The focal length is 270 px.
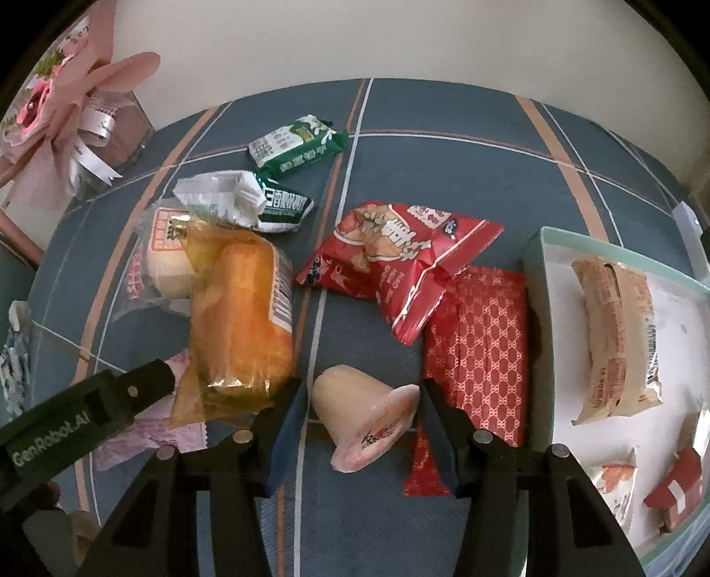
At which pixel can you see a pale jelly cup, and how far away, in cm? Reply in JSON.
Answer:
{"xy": [364, 413], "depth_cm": 9.6}

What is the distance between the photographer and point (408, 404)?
10.7cm

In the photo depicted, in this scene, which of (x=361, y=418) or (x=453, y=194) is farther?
(x=453, y=194)

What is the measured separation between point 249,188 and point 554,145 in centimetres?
29.1

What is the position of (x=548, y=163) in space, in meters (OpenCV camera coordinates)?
(0.174, -0.137, 0.179)

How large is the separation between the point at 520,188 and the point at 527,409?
0.159m

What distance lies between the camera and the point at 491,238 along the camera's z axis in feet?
0.358

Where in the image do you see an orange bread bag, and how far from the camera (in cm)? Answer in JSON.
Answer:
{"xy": [240, 320], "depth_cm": 10.2}

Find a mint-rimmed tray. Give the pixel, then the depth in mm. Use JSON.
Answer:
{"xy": [537, 311], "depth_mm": 119}

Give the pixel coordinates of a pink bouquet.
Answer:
(67, 111)

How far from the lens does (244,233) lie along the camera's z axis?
117 mm

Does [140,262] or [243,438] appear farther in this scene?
[140,262]

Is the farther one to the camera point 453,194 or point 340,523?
point 453,194

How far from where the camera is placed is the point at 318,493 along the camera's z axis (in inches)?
4.45

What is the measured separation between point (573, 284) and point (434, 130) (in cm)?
17.3

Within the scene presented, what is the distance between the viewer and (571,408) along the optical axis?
111 mm

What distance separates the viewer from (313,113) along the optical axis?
0.226 metres

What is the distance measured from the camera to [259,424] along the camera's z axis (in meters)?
0.082

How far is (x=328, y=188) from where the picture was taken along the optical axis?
0.588 feet

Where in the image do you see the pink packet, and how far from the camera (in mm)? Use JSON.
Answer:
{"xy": [147, 435], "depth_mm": 95}

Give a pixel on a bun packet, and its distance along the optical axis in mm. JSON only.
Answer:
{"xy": [164, 262], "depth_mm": 123}

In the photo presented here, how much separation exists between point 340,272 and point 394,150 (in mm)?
126

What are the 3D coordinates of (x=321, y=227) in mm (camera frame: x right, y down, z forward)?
(-24, -54, 167)
